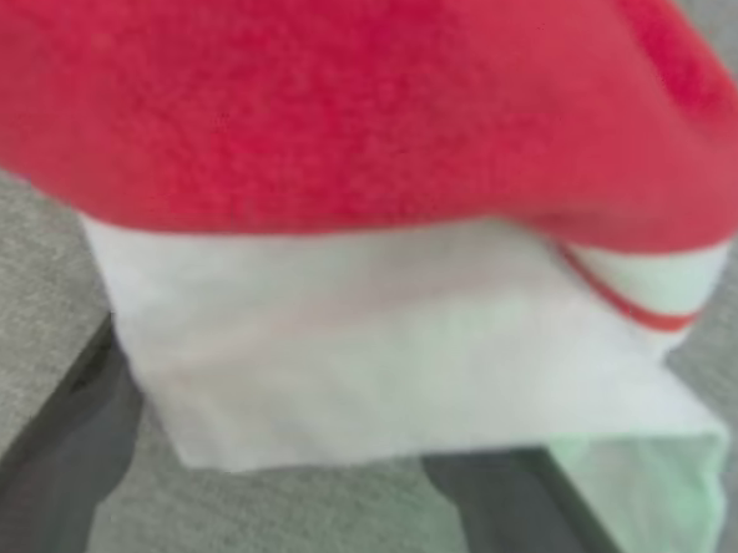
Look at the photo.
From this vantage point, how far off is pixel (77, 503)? I'd say 7.2 cm.
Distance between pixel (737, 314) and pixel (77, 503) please It comes to 11.3 cm.
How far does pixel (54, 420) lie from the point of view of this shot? Looks like 7.4 cm.
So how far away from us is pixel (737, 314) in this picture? Close to 11.7 cm.
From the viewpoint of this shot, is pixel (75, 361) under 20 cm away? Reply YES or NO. YES
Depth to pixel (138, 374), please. Somewhere near 8.5 cm.
